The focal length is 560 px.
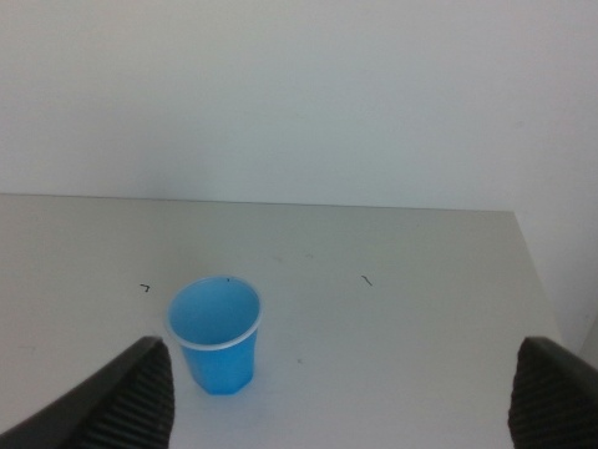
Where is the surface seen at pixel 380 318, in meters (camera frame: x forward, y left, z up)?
(0.517, -0.075, -0.087)

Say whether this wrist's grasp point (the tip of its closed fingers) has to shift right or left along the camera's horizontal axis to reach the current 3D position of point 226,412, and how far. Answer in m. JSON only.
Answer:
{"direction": "left", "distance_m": 0.068}

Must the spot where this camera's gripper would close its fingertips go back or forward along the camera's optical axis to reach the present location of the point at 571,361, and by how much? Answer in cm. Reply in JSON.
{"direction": "back", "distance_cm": 1.8}

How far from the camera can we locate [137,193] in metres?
0.644

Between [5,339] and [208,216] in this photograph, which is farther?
[208,216]

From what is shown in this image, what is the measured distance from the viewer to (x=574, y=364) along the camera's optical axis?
0.322ft

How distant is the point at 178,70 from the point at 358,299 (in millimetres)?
278

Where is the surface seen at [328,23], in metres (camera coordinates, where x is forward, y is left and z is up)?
(0.504, -0.026, 0.180)

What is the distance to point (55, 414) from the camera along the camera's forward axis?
0.277 feet

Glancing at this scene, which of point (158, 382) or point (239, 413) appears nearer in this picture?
point (158, 382)

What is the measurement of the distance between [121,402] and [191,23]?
1.560 feet

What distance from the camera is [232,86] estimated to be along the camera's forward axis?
1.805 ft

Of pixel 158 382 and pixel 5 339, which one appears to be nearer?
pixel 158 382

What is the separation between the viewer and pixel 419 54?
0.519m

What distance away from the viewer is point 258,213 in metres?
0.632

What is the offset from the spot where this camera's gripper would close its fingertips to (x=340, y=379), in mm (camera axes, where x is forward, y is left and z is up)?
(350, -24, -98)

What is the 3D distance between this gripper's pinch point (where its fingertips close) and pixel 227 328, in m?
0.349

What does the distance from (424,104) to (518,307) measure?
21.6cm

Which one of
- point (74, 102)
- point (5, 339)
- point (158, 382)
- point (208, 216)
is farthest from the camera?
point (208, 216)

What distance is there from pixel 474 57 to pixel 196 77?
0.263 m

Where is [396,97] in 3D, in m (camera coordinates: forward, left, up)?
(0.549, -0.096, 0.124)

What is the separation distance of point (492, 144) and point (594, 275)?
0.837 feet

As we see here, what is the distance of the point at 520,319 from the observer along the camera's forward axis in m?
0.517

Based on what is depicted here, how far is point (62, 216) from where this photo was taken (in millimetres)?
622

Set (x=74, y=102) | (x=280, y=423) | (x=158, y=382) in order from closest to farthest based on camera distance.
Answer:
(x=158, y=382), (x=280, y=423), (x=74, y=102)

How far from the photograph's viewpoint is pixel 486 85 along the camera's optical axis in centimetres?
53.7

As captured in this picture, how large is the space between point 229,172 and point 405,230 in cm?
20.2
